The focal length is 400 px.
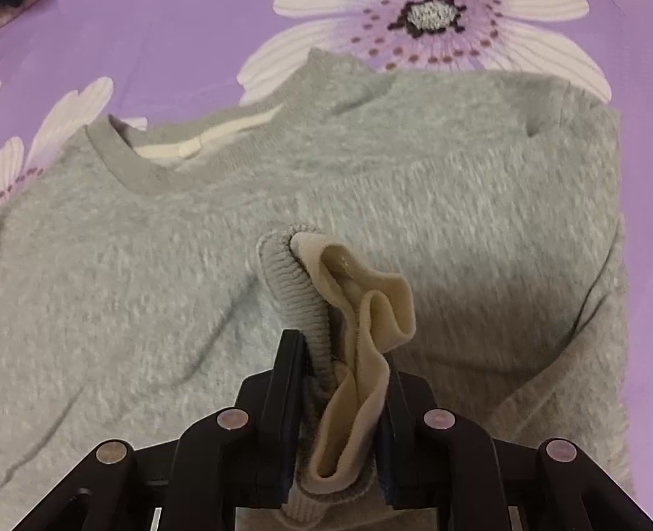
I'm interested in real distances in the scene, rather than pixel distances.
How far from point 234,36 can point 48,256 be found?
0.638ft

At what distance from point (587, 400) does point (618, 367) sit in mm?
20

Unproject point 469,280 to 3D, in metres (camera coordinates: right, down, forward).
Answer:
(0.049, 0.006, 0.134)

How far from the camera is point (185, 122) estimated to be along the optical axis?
22.3 cm

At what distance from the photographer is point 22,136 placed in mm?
282

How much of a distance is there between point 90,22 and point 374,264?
1.400 ft

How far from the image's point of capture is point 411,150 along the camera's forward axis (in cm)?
17.4

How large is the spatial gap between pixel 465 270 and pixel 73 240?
8.13 inches

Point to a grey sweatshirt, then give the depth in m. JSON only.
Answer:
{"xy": [128, 263], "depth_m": 0.173}

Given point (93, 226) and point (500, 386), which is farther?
point (93, 226)

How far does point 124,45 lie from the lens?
0.945 ft

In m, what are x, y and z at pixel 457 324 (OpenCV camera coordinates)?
(0.044, 0.021, 0.132)

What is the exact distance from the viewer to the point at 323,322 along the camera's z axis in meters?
0.110

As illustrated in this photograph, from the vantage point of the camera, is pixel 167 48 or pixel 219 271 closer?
pixel 219 271

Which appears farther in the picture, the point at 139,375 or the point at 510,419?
the point at 139,375

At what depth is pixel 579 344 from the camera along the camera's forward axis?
0.113 meters

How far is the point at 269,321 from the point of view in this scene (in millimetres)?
155

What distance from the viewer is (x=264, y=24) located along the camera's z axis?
0.816 feet
